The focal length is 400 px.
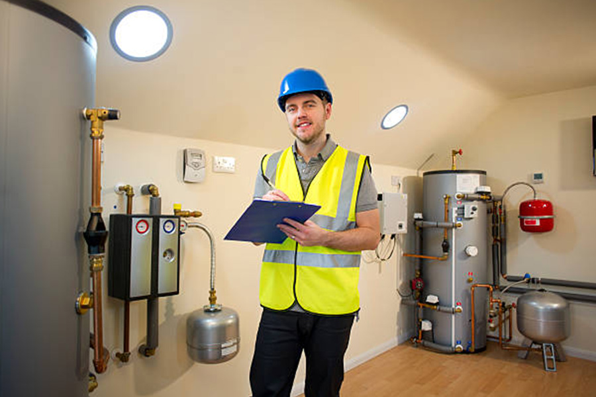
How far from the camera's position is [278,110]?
8.46 ft

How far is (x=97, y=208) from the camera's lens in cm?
122

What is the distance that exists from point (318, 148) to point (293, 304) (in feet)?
2.05

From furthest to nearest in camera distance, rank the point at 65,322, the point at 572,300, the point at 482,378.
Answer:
1. the point at 572,300
2. the point at 482,378
3. the point at 65,322

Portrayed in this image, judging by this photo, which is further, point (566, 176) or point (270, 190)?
point (566, 176)

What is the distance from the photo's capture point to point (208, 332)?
2100 millimetres

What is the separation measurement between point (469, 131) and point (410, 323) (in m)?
2.29

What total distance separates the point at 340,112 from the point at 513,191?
98.5 inches

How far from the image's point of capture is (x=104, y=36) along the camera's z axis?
1.71 meters

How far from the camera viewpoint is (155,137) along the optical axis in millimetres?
2168

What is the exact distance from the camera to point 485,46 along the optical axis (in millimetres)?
2965

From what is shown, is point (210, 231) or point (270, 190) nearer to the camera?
point (270, 190)

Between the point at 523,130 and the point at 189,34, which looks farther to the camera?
the point at 523,130

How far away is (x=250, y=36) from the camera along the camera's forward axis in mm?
2088

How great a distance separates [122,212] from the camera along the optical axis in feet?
6.66

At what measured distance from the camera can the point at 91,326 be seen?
185 centimetres

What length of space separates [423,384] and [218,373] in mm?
1733

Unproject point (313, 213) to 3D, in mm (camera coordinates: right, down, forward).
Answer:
(52, 49, 1324)

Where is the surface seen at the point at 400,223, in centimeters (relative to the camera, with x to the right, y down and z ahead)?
(100, 25, 387)

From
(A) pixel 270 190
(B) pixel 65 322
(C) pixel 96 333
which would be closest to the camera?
(B) pixel 65 322

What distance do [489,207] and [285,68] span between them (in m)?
3.10

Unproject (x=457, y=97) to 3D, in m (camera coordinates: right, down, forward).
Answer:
(1.53, -0.97, 3.84)

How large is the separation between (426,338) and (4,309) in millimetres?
4013
